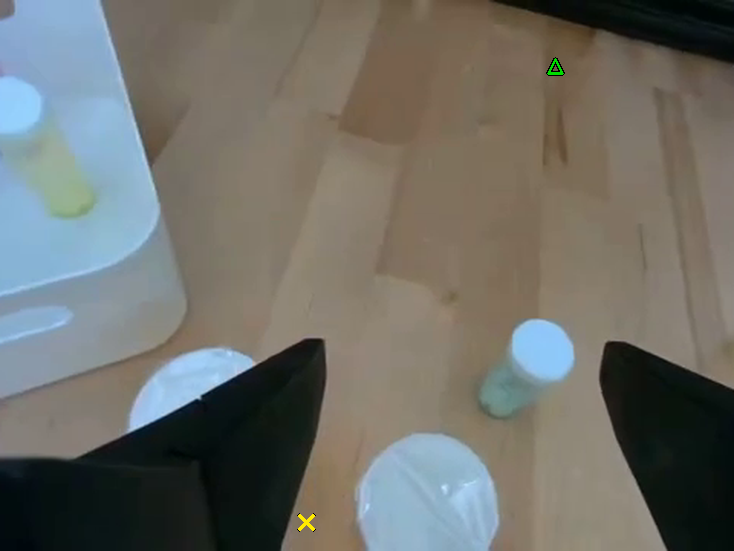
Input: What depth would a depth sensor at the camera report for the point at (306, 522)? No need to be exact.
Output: 21 centimetres
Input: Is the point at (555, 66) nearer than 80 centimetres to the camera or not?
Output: yes
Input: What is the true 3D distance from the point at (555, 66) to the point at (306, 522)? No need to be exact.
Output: 38 centimetres
